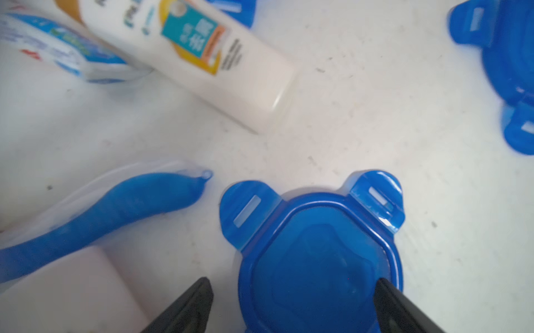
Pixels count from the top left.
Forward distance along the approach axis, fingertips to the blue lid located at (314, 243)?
1.0 centimeters.

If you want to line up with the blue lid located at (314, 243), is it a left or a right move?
Right.

